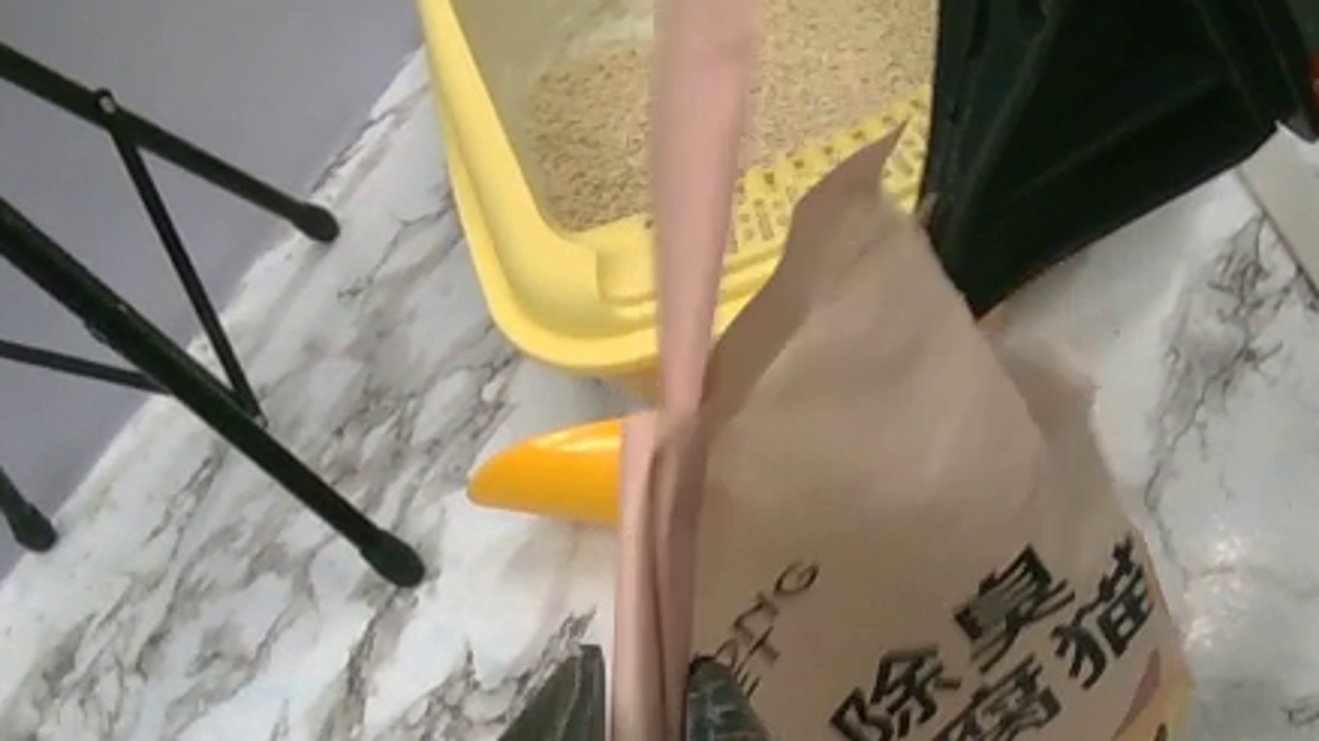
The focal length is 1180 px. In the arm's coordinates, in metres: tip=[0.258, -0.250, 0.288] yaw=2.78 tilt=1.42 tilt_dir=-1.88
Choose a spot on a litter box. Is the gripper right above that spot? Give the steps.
Litter box: pixel (465, 79)
Where the gripper would land: (647, 693)
Error right in the picture ≈ -0.138 m
Error up in the picture ≈ 0.338 m
Picture right, in the arm's axes = (cos(yaw), sin(yaw)) = (cos(2.78), sin(2.78)) = (-0.935, 0.354)
Picture up, in the arm's axes = (-sin(yaw), cos(yaw)) = (-0.354, -0.935)
Move = error right * picture right + error up * picture up = -0.138 * (-0.935, 0.354) + 0.338 * (-0.354, -0.935) = (0.009, -0.365) m
Goal = tip + move = (0.258, -0.250) + (0.009, -0.365) = (0.267, -0.615) m
Distance to move = sqrt(0.009^2 + (-0.365)^2) = 0.365 m
Lined up (within 0.02 m)? 0.365 >= 0.02, so no
